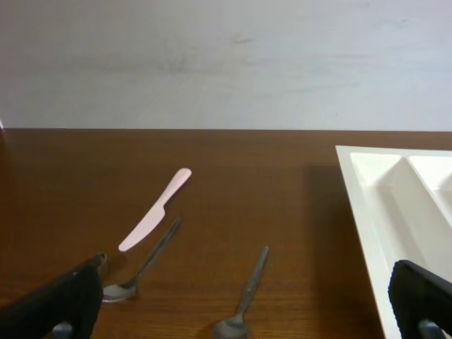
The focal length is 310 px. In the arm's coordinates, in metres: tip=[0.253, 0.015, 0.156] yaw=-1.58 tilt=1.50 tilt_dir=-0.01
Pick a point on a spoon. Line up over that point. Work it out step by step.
Spoon: pixel (120, 292)
Spot straight below the gripper: below the image
Gap right in the image: about -0.117 m
Gap up in the image: about 0.120 m
Image right, in the arm's axes = (cos(yaw), sin(yaw)) = (cos(-1.58), sin(-1.58)) = (-0.009, -1.000)
Image up, in the arm's axes = (-sin(yaw), cos(yaw)) = (1.000, -0.009)
Move = gap right * image right + gap up * image up = -0.117 * (-0.009, -1.000) + 0.120 * (1.000, -0.009) = (0.121, 0.116) m
Goal = tip + move = (0.253, 0.015) + (0.121, 0.116) = (0.374, 0.131) m
Distance to move = sqrt(0.121^2 + 0.116^2) = 0.168 m
Lined up to begin with (within 0.02 m)? 0.168 >= 0.02, so no
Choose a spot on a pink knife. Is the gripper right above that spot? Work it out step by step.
Pink knife: pixel (155, 215)
Spot straight below the gripper: below the image
Gap right in the image: about -0.115 m
Gap up in the image: about 0.236 m
Image right, in the arm's axes = (cos(yaw), sin(yaw)) = (cos(-1.58), sin(-1.58)) = (-0.009, -1.000)
Image up, in the arm's axes = (-sin(yaw), cos(yaw)) = (1.000, -0.009)
Move = gap right * image right + gap up * image up = -0.115 * (-0.009, -1.000) + 0.236 * (1.000, -0.009) = (0.237, 0.113) m
Goal = tip + move = (0.253, 0.015) + (0.237, 0.113) = (0.490, 0.128) m
Distance to move = sqrt(0.237^2 + 0.113^2) = 0.263 m
Lined up (within 0.02 m)? 0.263 >= 0.02, so no
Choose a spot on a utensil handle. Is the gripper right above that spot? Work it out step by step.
Utensil handle: pixel (183, 174)
Spot straight below the gripper: below the image
Gap right in the image: about -0.097 m
Gap up in the image: about 0.328 m
Image right, in the arm's axes = (cos(yaw), sin(yaw)) = (cos(-1.58), sin(-1.58)) = (-0.009, -1.000)
Image up, in the arm's axes = (-sin(yaw), cos(yaw)) = (1.000, -0.009)
Move = gap right * image right + gap up * image up = -0.097 * (-0.009, -1.000) + 0.328 * (1.000, -0.009) = (0.329, 0.094) m
Goal = tip + move = (0.253, 0.015) + (0.329, 0.094) = (0.582, 0.109) m
Distance to move = sqrt(0.329^2 + 0.094^2) = 0.342 m
Lined up (within 0.02 m)? 0.342 >= 0.02, so no
